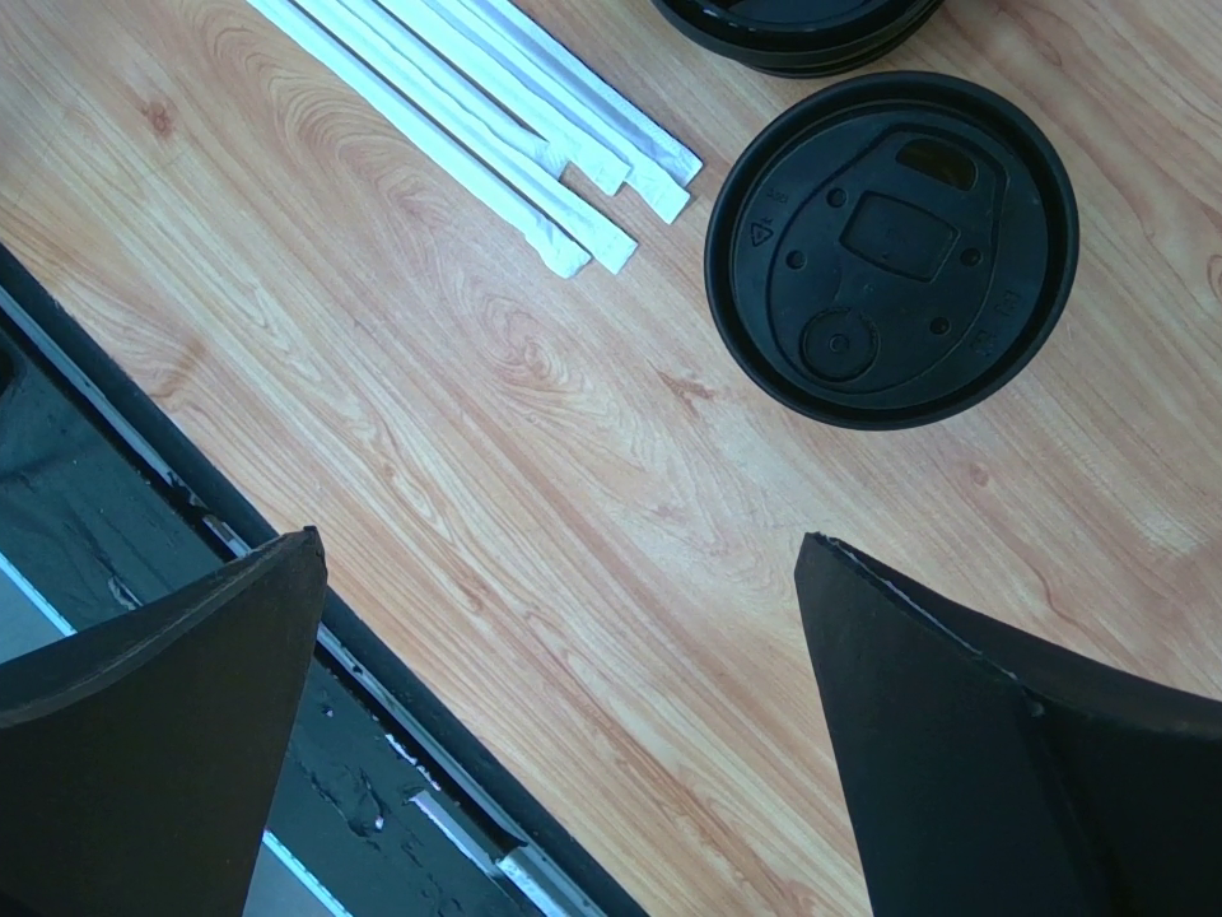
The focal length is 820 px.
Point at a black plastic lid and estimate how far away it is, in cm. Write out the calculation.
Pixel: (891, 250)
Edges: (705, 250), (1077, 250)
Size in pixels = 1077 − 705 = 372 px
True size ≈ 8.7 cm
Distance from the camera = focal length × true size / size in pixels = 820 × 8.7 / 372 = 19.2 cm
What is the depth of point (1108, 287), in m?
0.27
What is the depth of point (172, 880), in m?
0.09
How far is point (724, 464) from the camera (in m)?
0.33
